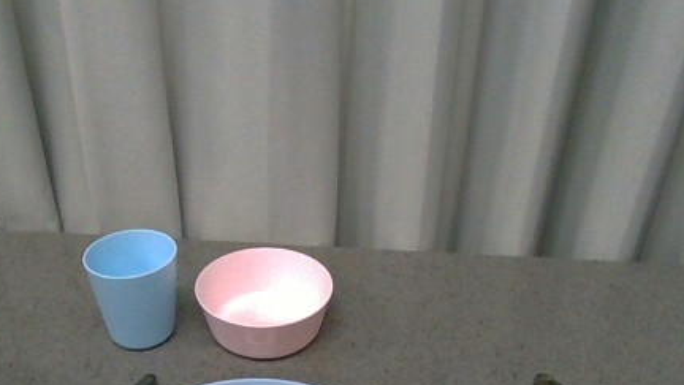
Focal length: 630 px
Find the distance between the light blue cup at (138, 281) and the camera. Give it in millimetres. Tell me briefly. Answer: In this image, the depth of the light blue cup at (138, 281) is roughly 504mm.
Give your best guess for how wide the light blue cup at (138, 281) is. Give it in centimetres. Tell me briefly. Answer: For the light blue cup at (138, 281), the width is 6.7cm.
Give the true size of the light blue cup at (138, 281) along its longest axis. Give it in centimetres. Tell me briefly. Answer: The longest visible dimension of the light blue cup at (138, 281) is 10.6cm.
